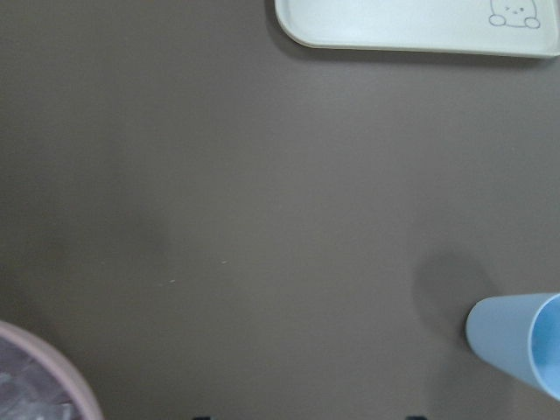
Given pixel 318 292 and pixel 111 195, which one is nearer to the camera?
pixel 111 195

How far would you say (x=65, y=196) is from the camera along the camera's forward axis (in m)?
0.303

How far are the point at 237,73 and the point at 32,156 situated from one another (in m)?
0.171

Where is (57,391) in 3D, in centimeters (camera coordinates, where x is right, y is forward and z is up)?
(-13.3, 24.2, -10.7)

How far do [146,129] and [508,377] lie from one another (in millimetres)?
374

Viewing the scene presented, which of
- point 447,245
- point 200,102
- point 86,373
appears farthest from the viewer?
point 447,245

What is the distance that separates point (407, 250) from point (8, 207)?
0.315 metres

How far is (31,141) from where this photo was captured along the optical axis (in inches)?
11.92

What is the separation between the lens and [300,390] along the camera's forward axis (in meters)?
0.321

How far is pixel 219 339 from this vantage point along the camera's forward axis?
313 millimetres

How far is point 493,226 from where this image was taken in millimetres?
373

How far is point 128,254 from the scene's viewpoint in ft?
1.008

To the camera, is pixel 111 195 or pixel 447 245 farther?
pixel 447 245

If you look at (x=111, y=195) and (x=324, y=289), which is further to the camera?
(x=324, y=289)

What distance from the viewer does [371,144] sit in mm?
358

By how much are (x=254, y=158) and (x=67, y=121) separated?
5.70 inches

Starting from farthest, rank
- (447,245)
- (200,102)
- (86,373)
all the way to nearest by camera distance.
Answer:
(447,245), (200,102), (86,373)

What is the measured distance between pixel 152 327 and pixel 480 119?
1.125ft

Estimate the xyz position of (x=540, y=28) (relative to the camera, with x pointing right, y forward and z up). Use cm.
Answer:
(26.3, 41.0, 18.7)

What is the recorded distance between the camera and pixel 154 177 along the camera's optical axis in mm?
318

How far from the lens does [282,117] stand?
344mm

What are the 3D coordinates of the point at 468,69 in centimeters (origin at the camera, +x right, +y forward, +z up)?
(18.0, 38.8, 13.6)

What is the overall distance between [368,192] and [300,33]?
15.0 centimetres
